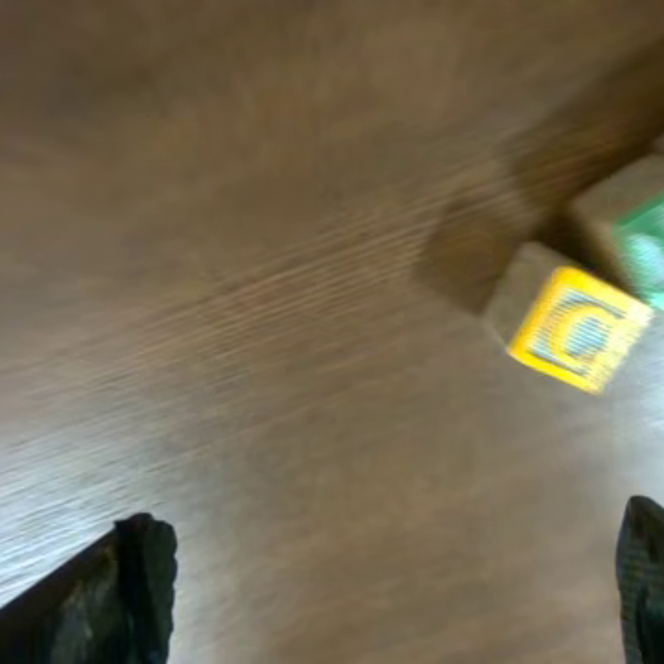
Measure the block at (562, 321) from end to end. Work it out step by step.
True span ≈ 4.4 cm
Endpoints: (498, 284), (624, 357)
Span in pixels = √((624 - 498)² + (357 - 284)²) = 146 px
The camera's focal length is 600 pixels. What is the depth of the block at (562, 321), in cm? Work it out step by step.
Distance = focal length · true span / span in pixels = 600 · 4.4 / 146 = 18.1 cm
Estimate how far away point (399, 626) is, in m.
0.247
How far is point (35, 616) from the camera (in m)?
0.066
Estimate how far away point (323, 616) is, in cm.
24.1
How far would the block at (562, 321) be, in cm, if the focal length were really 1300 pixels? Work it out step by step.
Distance = focal length · true span / span in pixels = 1300 · 4.4 / 146 = 39.2 cm
